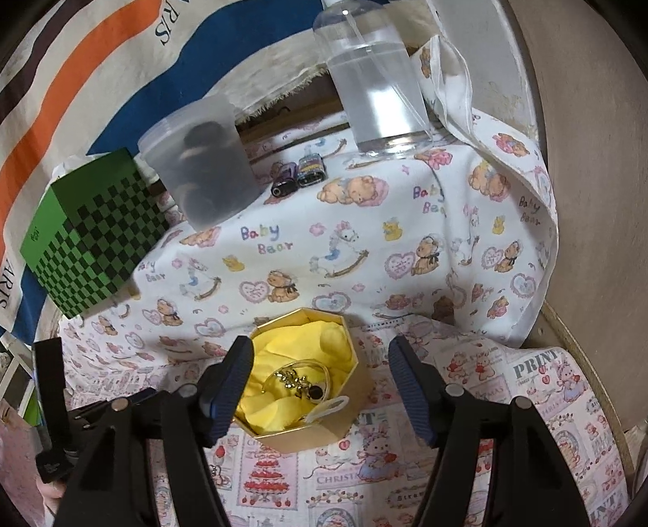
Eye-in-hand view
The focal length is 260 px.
The distance from the camera to the gold jewelry at pixel 299,382 is 0.194 meters.
From where the picture was taken, the translucent cup at pixel 200,160 is about 0.175 meters away.
From the gold jewelry at pixel 299,382 to the translucent cup at pixel 200,160 it is 0.200 meters.
The direct distance between the spot at 133,327 and the spot at 398,426 works out to 0.307 meters.
The estimated depth of the spot at 398,426 from the camera is 0.150 meters.
Relative to the camera, the spot at 371,175 sits at a depth of 0.169 meters.
